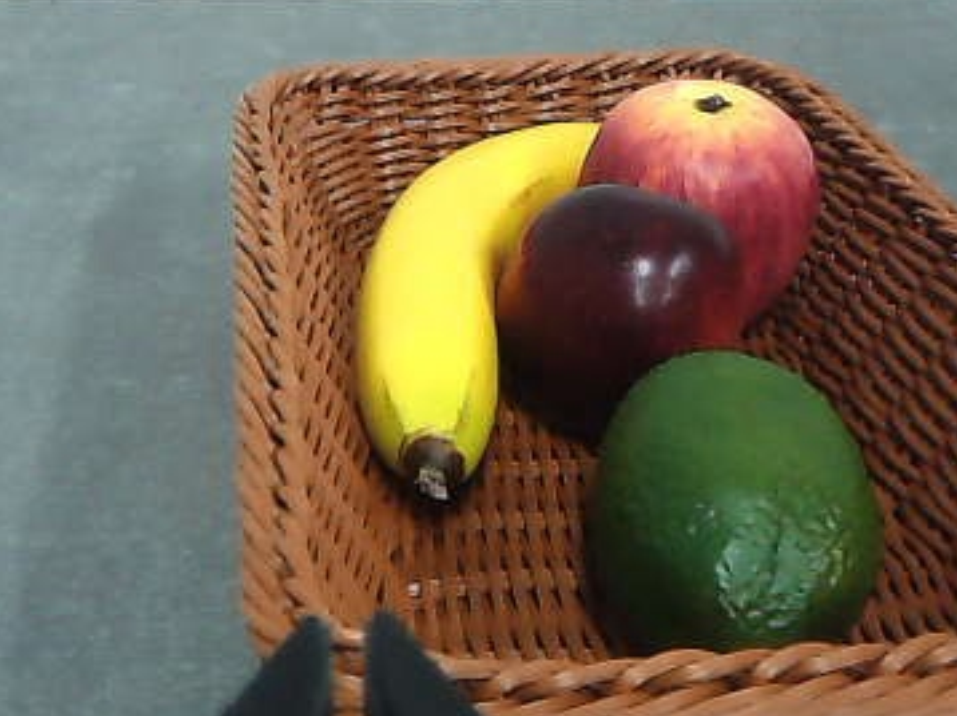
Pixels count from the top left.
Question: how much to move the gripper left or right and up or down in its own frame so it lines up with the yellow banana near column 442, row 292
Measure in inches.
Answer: Move 0.9 inches to the right and 0.9 inches down.

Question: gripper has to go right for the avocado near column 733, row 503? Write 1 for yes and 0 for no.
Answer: 1

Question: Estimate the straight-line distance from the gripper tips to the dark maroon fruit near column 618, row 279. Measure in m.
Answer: Approximately 0.195 meters.

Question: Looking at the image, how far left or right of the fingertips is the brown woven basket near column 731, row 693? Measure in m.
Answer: 0.058 meters to the right or so.

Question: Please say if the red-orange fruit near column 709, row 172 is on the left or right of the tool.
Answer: Looks like right.

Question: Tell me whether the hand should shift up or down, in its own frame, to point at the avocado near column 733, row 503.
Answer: To aim directly at the avocado near column 733, row 503, the end effector must shift, in its own frame, down.

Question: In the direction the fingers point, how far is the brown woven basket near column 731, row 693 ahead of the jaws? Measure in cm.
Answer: Approximately 5.4 centimeters.

